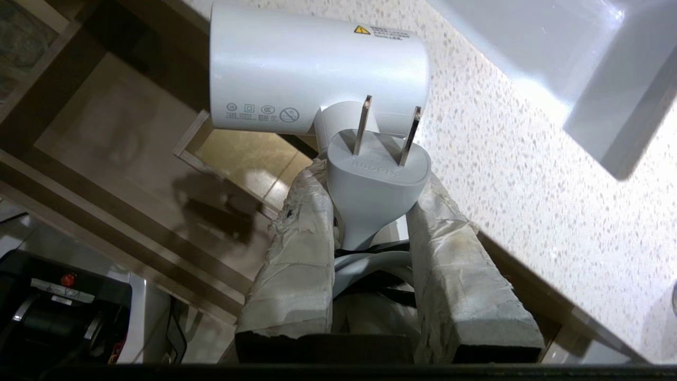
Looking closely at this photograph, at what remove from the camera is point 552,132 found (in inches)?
12.52

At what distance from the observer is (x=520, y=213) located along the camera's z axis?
1.014 feet

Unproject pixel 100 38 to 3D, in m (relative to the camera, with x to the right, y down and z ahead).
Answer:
(-0.464, -0.290, 0.641)

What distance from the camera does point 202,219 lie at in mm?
716

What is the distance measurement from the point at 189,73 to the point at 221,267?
41.5cm

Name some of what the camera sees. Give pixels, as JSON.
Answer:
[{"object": "white two-pronged plug", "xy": [375, 170]}]

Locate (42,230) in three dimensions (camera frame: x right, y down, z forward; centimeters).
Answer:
(-63.2, 8.5, 70.3)

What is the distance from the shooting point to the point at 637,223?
0.354 m

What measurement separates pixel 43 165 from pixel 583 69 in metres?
0.967

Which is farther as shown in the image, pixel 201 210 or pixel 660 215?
pixel 201 210

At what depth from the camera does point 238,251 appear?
736mm

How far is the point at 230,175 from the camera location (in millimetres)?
771

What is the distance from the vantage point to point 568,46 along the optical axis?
51.4 cm

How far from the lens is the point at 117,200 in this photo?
0.676 metres

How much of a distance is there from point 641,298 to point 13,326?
1.120 meters

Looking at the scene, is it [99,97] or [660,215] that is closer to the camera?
[660,215]

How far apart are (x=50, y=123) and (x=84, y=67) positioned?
13.1cm

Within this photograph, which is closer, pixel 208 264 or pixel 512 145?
pixel 512 145
